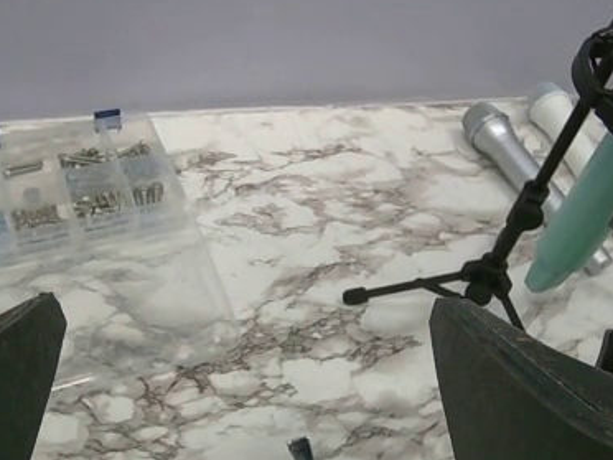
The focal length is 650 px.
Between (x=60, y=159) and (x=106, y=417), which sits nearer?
(x=106, y=417)

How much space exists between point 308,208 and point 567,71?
438 millimetres

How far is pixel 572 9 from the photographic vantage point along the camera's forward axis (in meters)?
0.779

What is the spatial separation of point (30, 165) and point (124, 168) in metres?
0.092

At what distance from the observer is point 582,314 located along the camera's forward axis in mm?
614

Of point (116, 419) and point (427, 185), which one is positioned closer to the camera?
point (116, 419)

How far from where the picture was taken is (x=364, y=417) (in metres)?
0.504

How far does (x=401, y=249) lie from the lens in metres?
0.633

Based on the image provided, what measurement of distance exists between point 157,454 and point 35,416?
351 mm

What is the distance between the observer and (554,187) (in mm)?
724

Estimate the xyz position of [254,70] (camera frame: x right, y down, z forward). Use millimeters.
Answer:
(-58, -178, 717)

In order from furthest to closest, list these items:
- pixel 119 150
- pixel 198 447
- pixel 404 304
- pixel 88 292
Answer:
pixel 119 150 → pixel 404 304 → pixel 88 292 → pixel 198 447

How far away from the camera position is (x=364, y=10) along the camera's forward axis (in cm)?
70.0

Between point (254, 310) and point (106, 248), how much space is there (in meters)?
0.146

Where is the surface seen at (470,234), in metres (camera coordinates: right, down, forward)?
(0.166, 0.005, 0.663)

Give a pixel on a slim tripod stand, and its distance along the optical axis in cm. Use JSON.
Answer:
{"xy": [523, 215], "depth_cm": 48.1}

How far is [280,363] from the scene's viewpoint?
0.525m

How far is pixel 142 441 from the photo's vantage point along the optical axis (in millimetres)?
461
